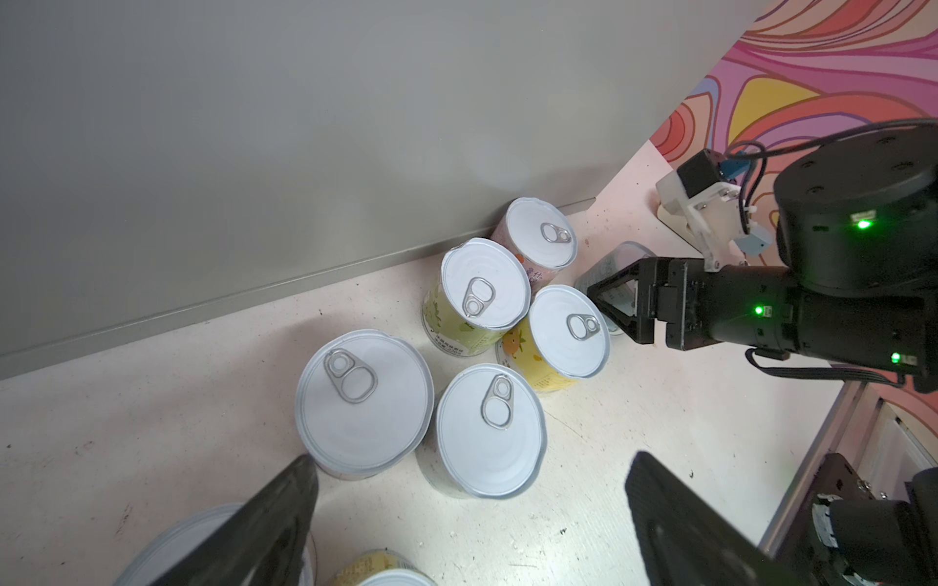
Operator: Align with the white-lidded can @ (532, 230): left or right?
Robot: Right
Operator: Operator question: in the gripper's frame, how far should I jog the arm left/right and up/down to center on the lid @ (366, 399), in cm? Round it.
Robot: 6 cm left, 5 cm down
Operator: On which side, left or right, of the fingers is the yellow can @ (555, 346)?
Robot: Right
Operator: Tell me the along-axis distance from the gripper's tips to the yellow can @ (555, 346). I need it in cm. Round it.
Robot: 14 cm
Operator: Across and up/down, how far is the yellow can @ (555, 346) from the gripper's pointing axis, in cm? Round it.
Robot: 7 cm right, 6 cm down
